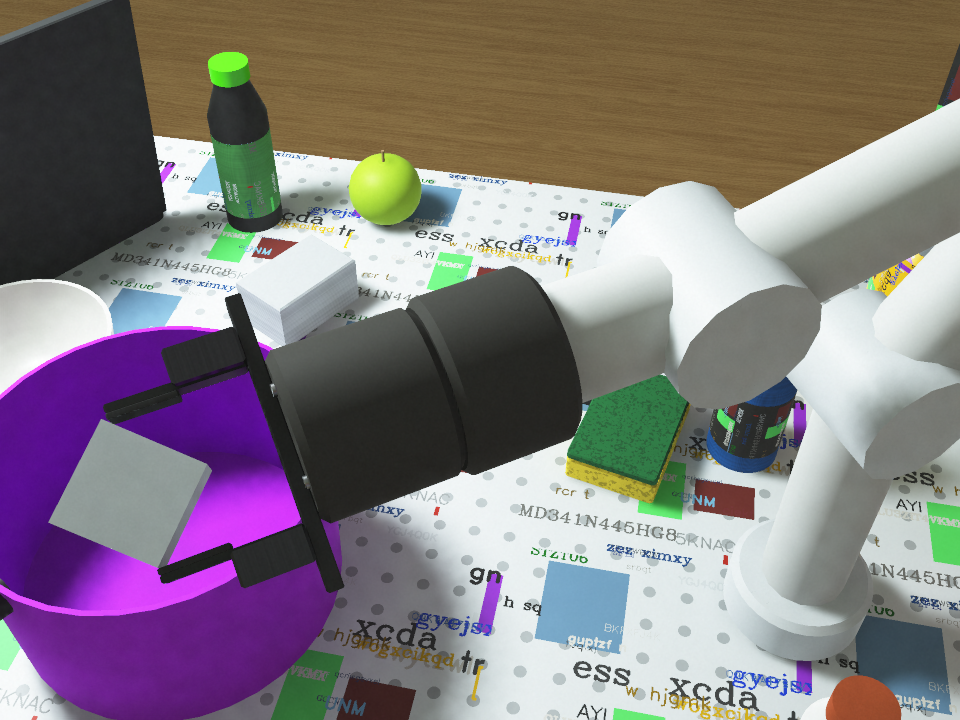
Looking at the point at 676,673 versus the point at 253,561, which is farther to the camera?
the point at 676,673

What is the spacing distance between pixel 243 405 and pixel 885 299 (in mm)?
390

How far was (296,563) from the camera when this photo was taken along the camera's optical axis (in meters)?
0.358

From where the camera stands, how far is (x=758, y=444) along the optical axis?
68.7 centimetres

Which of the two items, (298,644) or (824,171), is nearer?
(824,171)

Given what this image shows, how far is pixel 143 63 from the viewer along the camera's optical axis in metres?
2.336

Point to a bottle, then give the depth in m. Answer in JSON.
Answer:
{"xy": [242, 146], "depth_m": 0.827}

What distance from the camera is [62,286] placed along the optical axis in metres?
0.756

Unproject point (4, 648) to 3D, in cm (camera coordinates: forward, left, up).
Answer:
(61.2, 27.6, -16.7)

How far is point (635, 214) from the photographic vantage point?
41.3cm

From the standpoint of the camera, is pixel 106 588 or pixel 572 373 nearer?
pixel 572 373

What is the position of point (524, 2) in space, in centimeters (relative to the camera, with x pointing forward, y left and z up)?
(255.3, -10.8, 86.5)

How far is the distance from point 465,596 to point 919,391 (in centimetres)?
29.9

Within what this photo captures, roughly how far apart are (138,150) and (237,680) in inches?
17.62

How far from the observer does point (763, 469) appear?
0.710 m

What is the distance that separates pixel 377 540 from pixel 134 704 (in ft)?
0.568

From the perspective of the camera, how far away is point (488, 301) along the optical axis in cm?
37.1

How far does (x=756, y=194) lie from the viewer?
2.009 metres
